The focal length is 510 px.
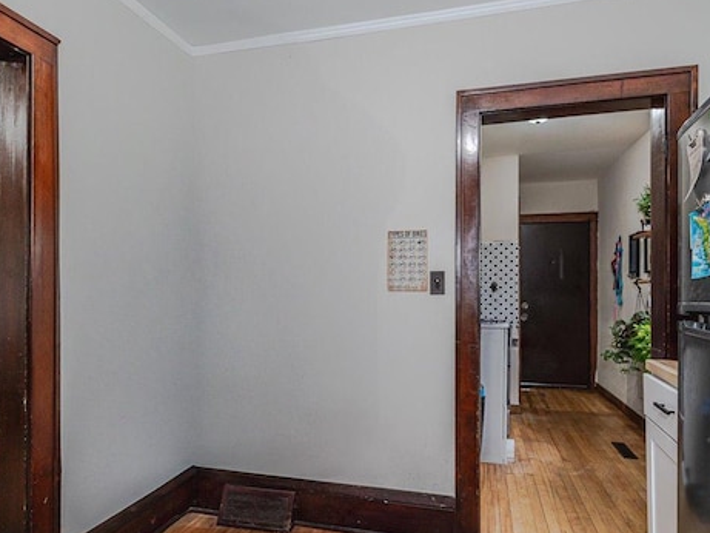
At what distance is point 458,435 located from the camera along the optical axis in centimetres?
235

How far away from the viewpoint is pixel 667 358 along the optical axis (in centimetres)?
219

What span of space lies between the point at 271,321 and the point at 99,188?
1035 millimetres

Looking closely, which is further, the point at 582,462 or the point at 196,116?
the point at 582,462

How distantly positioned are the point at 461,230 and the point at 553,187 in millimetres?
4456

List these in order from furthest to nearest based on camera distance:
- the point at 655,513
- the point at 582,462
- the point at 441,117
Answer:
1. the point at 582,462
2. the point at 441,117
3. the point at 655,513

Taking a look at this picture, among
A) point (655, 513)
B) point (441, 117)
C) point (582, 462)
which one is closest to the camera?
point (655, 513)

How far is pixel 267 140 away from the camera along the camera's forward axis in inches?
105

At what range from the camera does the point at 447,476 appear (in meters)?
2.39

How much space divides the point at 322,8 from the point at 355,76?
0.34 m

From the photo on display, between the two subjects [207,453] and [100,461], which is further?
[207,453]

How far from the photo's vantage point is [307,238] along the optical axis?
8.56ft

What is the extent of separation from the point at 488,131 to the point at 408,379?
2424 mm

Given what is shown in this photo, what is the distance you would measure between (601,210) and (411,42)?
437 cm

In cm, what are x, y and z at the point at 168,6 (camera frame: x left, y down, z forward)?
(86, -120, 237)

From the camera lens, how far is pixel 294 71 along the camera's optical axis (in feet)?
8.70

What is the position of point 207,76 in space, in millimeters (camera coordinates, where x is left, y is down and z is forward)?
(807, -1032, 2781)

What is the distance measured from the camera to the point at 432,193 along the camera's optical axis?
244 centimetres

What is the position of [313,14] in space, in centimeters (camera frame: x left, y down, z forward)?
(20, -119, 245)

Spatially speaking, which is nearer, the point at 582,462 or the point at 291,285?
the point at 291,285

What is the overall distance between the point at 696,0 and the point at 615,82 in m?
0.44

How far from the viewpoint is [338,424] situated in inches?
100

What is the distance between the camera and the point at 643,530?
2.48 m
